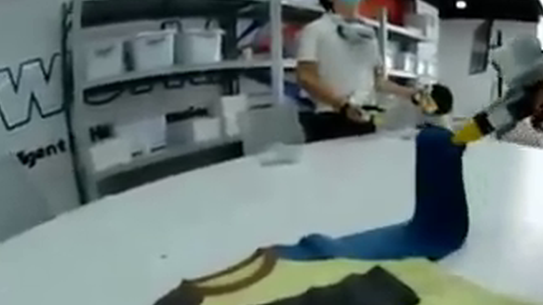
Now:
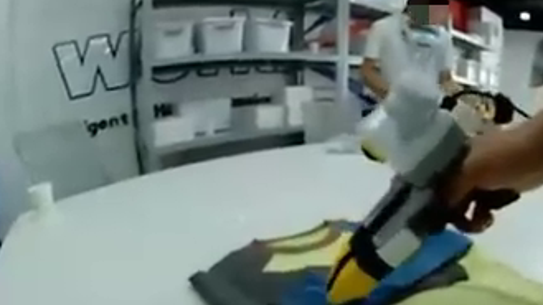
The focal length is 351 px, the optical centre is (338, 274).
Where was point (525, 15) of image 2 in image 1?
[461, 4]
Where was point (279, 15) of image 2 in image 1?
[211, 24]
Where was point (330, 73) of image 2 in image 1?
[266, 78]
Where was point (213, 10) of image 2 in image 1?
[144, 24]
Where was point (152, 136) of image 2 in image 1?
[90, 160]
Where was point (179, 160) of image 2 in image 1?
[115, 186]
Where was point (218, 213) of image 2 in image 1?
[148, 248]
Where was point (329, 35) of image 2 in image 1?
[262, 40]
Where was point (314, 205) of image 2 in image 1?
[248, 229]
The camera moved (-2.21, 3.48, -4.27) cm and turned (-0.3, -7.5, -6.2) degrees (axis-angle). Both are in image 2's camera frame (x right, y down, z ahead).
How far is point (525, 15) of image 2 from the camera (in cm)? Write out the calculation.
In image 1: (461, 4)
Lens distortion: too large to triangulate
Estimated depth ≈ 385.6 cm
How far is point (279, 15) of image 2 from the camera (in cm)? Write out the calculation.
In image 1: (211, 24)
Lens distortion: too large to triangulate
Estimated depth ≈ 247.7 cm
